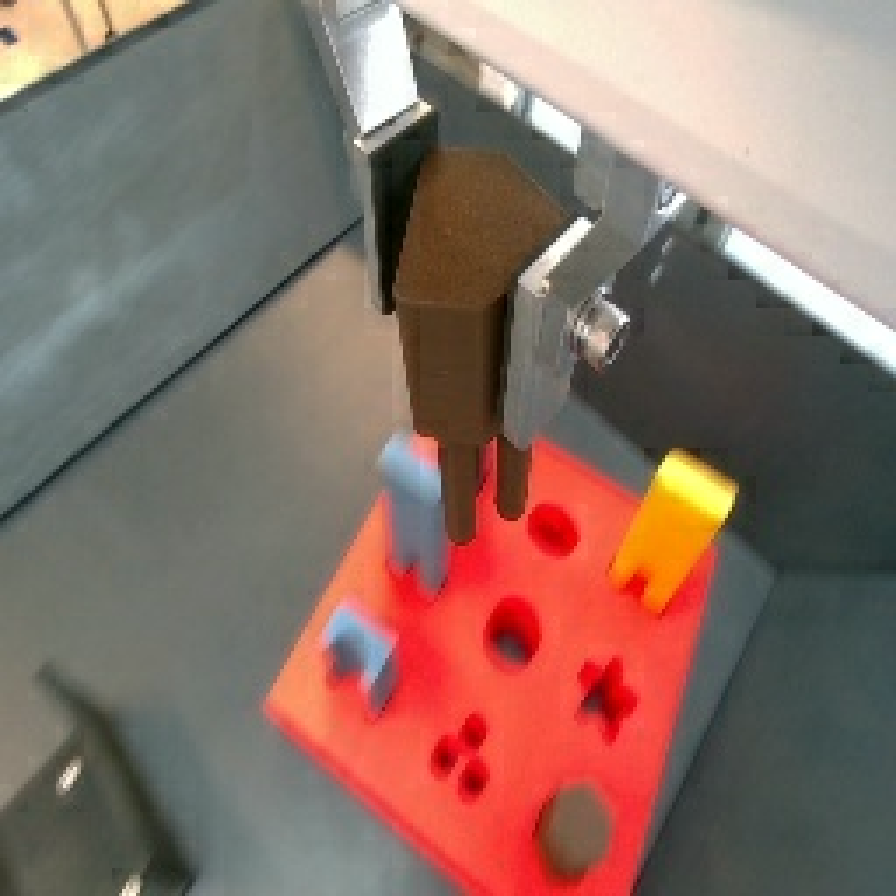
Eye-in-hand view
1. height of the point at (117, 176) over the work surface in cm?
It's 10.0 cm up.
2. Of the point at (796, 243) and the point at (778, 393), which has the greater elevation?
It's the point at (796, 243).
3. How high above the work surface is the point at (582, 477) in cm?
It's 4.8 cm up.
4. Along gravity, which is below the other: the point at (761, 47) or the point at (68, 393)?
It's the point at (68, 393).
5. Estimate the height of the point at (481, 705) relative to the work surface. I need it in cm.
Its height is 4.9 cm.
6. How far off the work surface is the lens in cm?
It's 40.8 cm up.
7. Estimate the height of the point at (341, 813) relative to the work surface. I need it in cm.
Its height is 0.0 cm.
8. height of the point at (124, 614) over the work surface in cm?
It's 0.0 cm up.
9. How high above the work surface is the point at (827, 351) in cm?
Its height is 14.5 cm.
